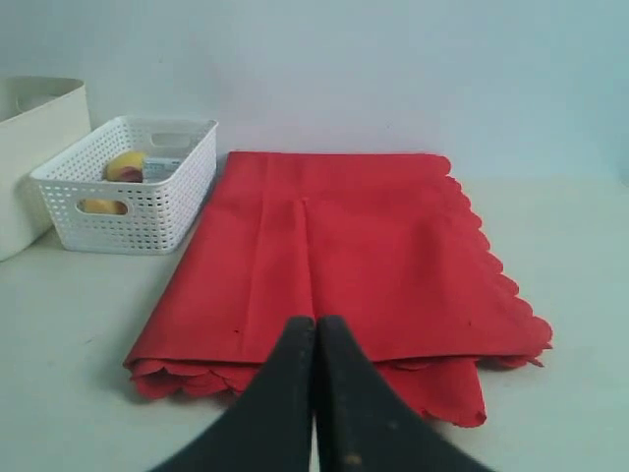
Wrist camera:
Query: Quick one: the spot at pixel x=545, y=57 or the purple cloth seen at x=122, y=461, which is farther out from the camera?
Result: I can't see the purple cloth here.
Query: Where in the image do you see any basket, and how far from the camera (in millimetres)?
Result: x=133, y=192, 485 millimetres
